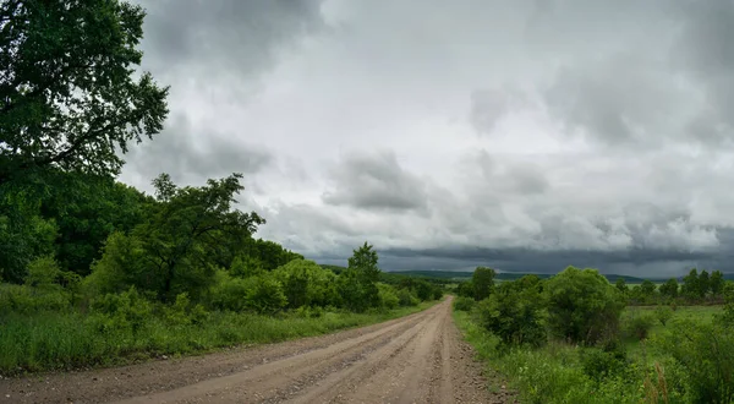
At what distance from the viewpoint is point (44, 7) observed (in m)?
12.7

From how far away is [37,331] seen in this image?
11812 mm

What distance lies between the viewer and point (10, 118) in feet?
39.9

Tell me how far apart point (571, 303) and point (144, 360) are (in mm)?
42557

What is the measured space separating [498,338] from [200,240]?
1972 cm

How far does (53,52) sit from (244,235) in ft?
48.0

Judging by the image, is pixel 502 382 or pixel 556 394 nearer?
pixel 556 394

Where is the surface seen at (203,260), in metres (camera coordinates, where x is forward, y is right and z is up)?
(24.91, -10.19, -3.63)

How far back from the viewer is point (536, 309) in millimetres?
23000

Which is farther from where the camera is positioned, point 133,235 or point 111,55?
point 133,235

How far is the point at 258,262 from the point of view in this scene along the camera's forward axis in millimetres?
62062

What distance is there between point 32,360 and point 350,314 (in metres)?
33.6

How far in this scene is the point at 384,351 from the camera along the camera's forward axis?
20.2 meters

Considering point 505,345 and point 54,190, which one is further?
point 505,345

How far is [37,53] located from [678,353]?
1921 cm

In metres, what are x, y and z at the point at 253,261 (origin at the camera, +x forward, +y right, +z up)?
(56.75, -16.09, -8.44)

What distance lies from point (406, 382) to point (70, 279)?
18260 mm

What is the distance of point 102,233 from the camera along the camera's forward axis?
5428 cm

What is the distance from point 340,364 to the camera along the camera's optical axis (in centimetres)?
1577

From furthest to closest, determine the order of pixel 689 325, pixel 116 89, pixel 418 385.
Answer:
pixel 116 89 > pixel 418 385 > pixel 689 325

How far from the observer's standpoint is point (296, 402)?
381 inches

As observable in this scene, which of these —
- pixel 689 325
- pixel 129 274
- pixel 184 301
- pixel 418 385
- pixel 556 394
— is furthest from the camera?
pixel 129 274

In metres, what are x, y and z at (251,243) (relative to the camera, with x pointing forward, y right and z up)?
(27.11, -7.85, -2.78)
